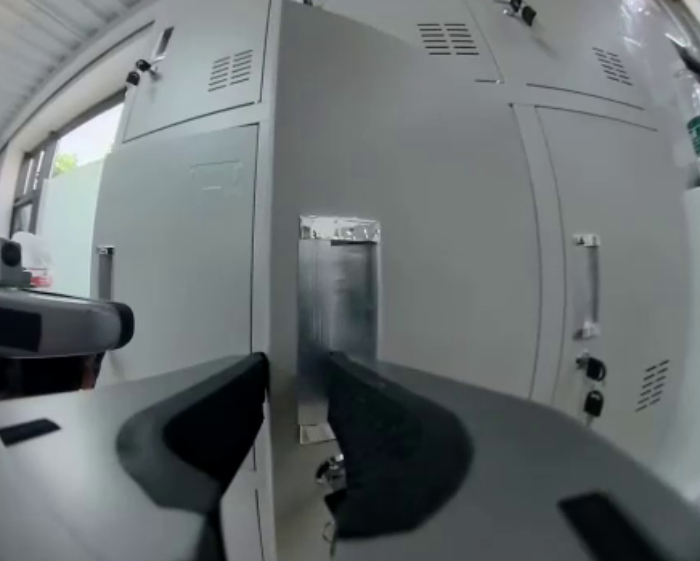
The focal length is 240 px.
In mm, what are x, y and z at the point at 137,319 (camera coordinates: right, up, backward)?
(-258, -60, -234)

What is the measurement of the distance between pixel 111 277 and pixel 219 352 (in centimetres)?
18.7

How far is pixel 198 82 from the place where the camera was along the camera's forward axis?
0.746 feet

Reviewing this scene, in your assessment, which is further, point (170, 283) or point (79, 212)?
point (79, 212)

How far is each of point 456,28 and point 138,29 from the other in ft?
6.191

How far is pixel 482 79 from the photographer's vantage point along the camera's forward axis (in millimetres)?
209

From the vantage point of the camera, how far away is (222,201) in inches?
9.12

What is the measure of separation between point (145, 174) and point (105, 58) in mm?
1886

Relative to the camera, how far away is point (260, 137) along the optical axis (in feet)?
0.745

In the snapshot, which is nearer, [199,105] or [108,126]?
[199,105]

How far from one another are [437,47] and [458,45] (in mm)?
28

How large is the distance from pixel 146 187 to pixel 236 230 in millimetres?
155

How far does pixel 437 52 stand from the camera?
20.9cm

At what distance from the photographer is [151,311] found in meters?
0.235

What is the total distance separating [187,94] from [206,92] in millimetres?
38

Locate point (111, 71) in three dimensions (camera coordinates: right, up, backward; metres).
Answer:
(-1.599, 1.398, -0.767)

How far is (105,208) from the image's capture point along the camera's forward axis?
228 mm

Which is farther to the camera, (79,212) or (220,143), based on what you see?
(79,212)

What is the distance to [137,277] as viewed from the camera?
0.232 meters

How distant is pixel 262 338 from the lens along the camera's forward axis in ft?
0.783

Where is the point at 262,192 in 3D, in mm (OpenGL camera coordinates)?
(-90, 92, -231)
